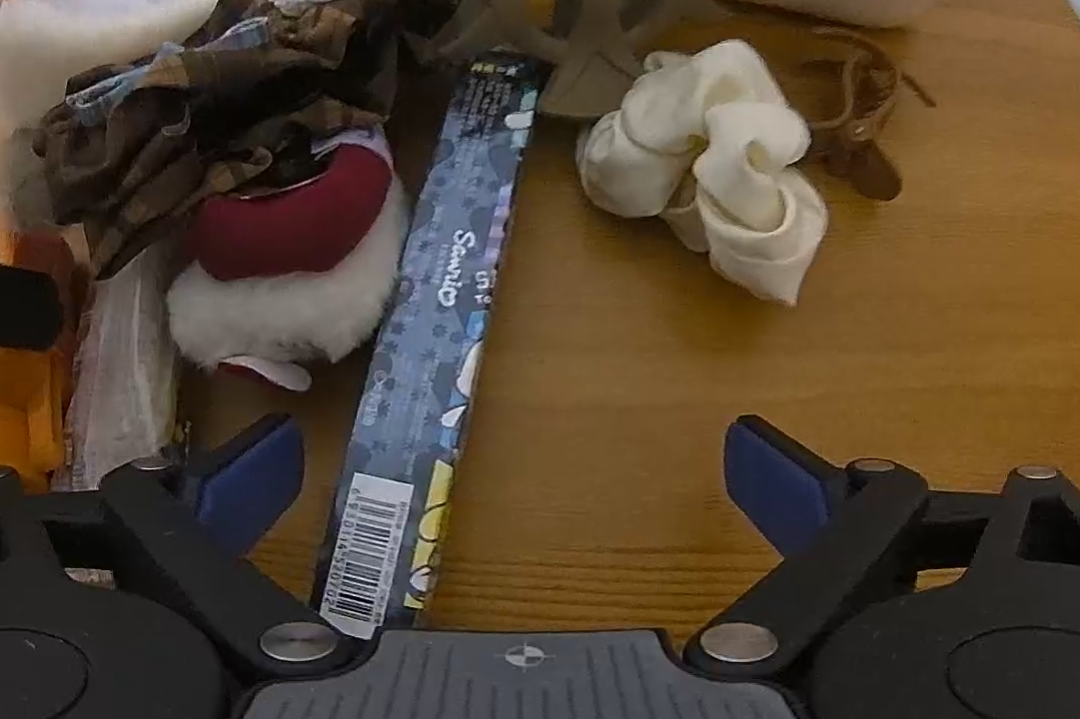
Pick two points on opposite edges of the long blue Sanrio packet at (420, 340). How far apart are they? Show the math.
True size ≈ 2.3 cm
Endpoints: (379, 332), (482, 354)
Size in pixels = √((482 − 379)² + (354 − 332)²) = 105 px
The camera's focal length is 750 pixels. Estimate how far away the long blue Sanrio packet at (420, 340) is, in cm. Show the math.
Depth = focal length × true size / size in pixels = 750 × 2.3 / 105 = 16.4 cm
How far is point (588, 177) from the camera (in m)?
0.194
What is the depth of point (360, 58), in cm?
17.5
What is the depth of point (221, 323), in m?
0.151
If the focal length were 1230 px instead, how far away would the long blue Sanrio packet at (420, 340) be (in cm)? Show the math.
Depth = focal length × true size / size in pixels = 1230 × 2.3 / 105 = 26.9 cm
